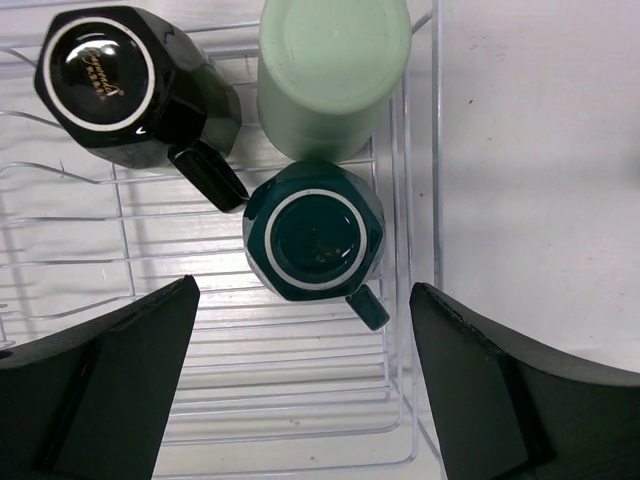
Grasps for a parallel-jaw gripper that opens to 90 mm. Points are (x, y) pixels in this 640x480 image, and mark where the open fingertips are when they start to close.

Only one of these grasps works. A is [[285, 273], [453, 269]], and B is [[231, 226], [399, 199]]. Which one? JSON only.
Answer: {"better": "B", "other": "finger_hits_object"}

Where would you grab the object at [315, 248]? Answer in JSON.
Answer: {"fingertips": [[226, 208], [395, 238]]}

